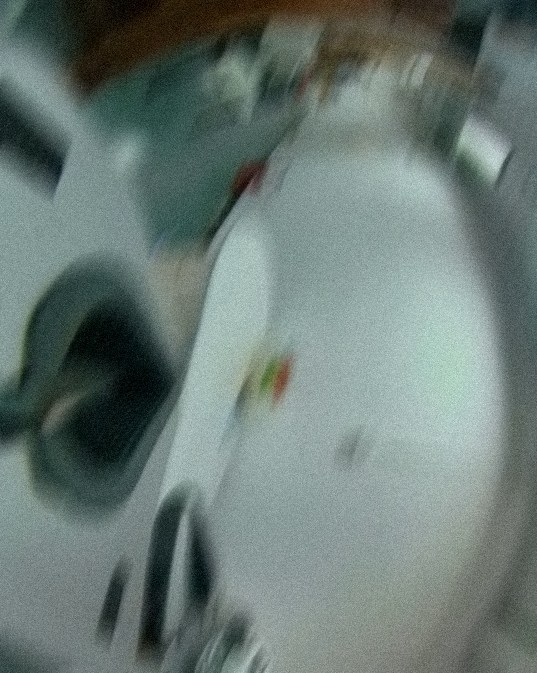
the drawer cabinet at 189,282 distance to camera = 68.3 centimetres
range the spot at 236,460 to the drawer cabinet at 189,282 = 76.5 centimetres
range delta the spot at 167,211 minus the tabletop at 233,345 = 51.1 centimetres
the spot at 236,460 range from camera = 84.3 centimetres
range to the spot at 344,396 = 91.0 centimetres
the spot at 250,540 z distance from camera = 65.8 centimetres
